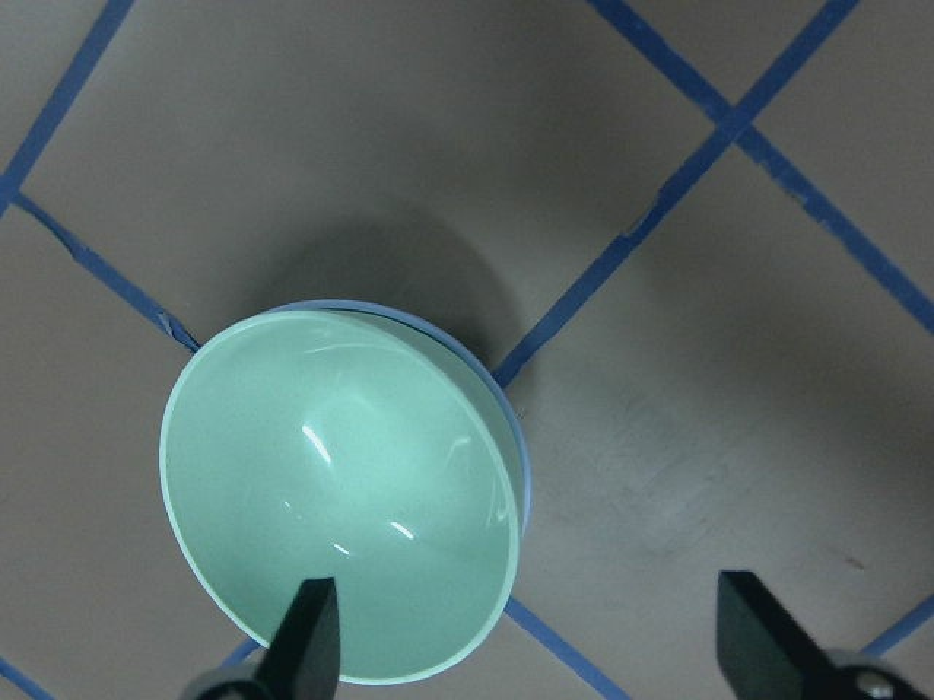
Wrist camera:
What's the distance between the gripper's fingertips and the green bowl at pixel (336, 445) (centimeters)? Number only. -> 18.7
